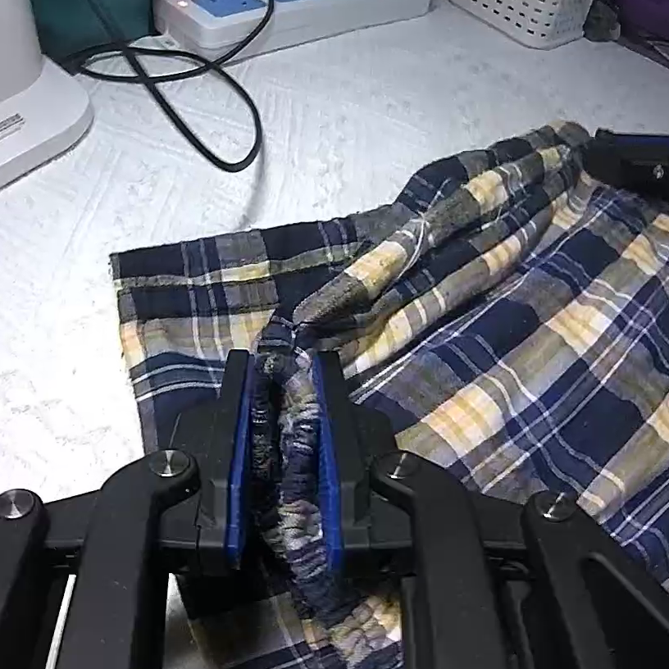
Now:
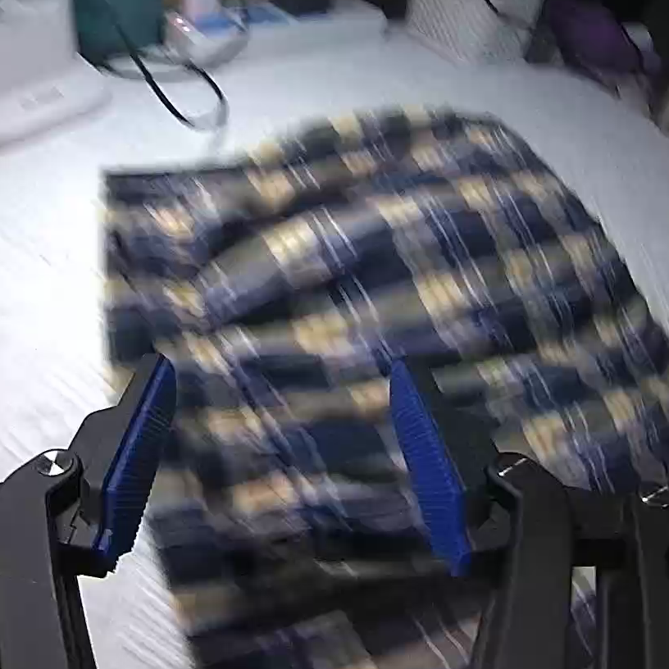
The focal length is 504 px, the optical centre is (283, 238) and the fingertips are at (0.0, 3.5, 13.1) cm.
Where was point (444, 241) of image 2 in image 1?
[653, 347]
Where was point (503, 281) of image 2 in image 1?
out of view
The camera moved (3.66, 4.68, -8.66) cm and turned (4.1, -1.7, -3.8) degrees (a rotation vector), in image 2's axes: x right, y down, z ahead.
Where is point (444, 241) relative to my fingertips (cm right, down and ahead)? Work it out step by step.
Same point in image 1: (653, 347)
Lens distortion: too large to triangulate
Depth by eye: about 19.3 cm
Right of the camera: about 6.4 cm
Down from the camera: about 0.1 cm
From the fingertips = (right, down, depth) - fingertips = (6.4, 0.1, 19.3) - (0.0, 3.5, 13.1) = (6.4, -3.4, 6.2) cm
Between the fingers? no
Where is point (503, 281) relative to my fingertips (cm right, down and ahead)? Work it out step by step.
Same point in image 1: out of view, so can't triangulate
Depth by eye: about 19.3 cm
Right of the camera: about 9.1 cm
Down from the camera: about 1.8 cm
From the fingertips = (right, down, depth) - fingertips = (9.1, 1.8, 19.3) - (0.0, 3.5, 13.1) = (9.1, -1.7, 6.2) cm
Between the fingers? no
